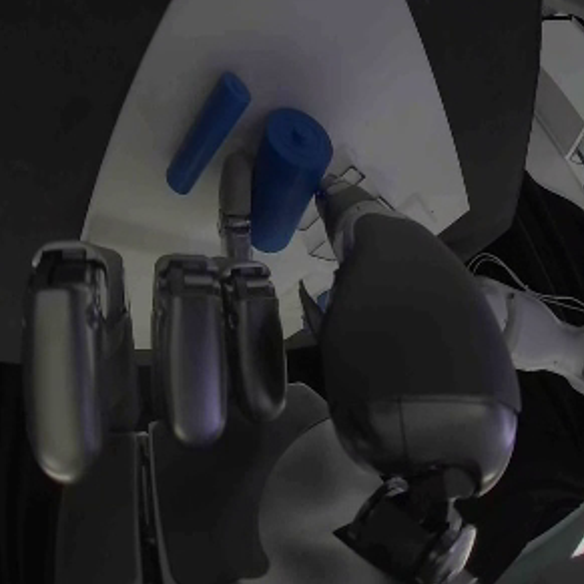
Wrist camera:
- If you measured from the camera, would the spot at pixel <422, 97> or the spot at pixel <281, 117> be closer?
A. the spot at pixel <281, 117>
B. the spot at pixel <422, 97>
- A
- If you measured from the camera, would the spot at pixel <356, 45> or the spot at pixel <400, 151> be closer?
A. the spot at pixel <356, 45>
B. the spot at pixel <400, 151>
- A
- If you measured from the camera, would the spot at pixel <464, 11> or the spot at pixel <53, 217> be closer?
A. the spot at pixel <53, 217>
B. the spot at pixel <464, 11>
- B
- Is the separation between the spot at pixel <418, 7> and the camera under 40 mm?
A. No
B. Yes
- A
